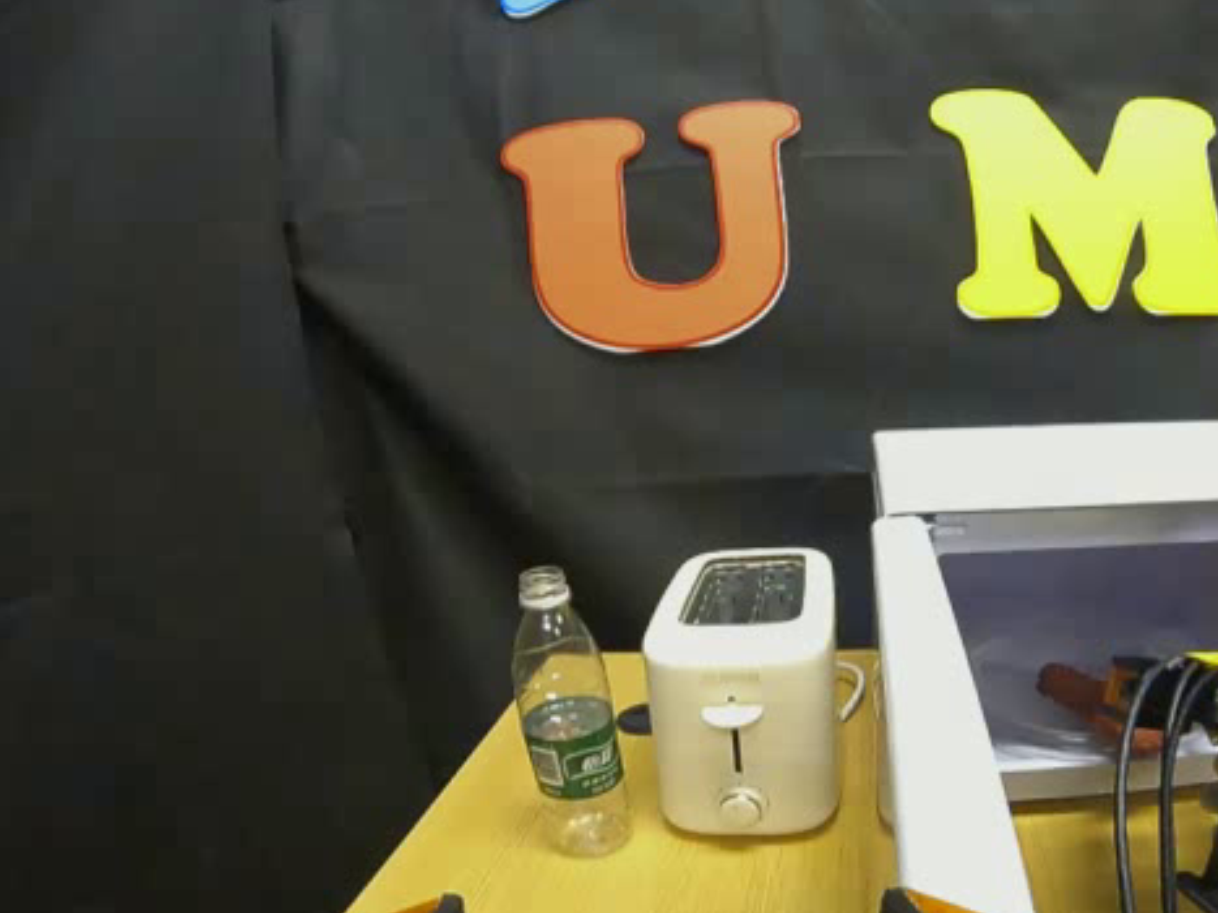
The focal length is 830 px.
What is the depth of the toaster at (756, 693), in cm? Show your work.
True size ≈ 11.7 cm
Edges: (650, 699), (840, 689)
Apparent size = sqrt((840 - 650)^2 + (699 - 689)^2) = 190 px
Distance from the camera = focal length * true size / apparent size = 830 * 11.7 / 190 = 51.1 cm
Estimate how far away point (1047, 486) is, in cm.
46.4
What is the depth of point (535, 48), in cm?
73.7
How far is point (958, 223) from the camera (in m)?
0.78
